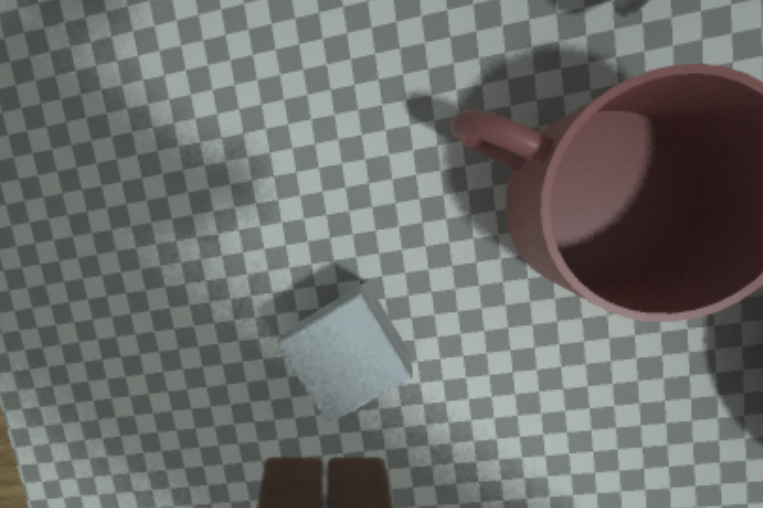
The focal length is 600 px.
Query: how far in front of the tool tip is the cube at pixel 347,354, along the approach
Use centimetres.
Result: Around 16.0 centimetres forward.
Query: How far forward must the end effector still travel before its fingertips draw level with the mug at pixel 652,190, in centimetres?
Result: The mug at pixel 652,190: 19.0 centimetres.
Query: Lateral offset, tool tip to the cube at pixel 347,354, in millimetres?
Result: I'd say 11 millimetres right.
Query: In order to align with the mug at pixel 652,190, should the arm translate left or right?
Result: Should be right.
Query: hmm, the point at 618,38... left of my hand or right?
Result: Right, no doubt.
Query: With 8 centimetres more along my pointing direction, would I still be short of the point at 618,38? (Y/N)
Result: Y
